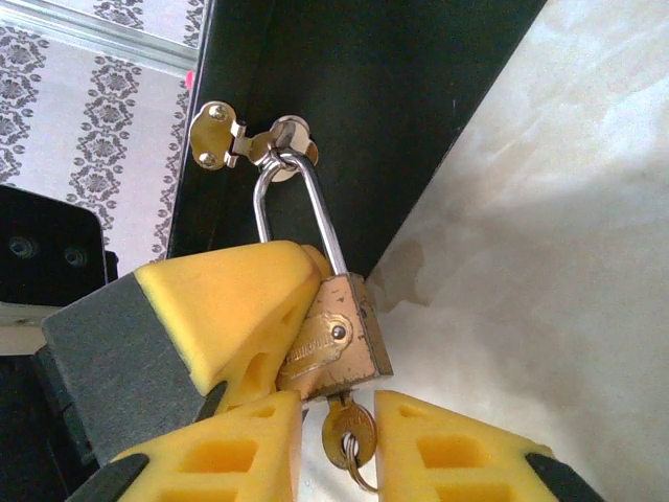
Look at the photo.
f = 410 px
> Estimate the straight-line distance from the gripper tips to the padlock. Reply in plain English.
The padlock is located 12 mm from the end effector's fingertips.
